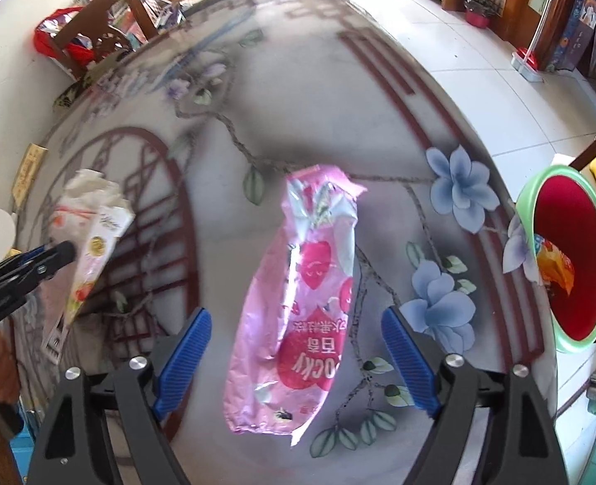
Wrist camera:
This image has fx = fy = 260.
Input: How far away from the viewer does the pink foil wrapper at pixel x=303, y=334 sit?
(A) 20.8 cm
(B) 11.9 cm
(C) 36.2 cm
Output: B
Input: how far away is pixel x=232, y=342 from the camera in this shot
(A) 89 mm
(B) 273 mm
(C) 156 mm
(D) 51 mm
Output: C
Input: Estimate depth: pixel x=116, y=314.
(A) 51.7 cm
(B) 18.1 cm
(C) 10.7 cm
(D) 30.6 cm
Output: B
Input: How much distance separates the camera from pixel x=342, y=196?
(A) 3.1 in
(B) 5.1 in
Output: B
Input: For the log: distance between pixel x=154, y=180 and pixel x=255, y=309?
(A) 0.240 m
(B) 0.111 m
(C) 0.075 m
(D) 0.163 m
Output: D
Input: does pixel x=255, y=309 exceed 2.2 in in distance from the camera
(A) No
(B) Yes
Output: B
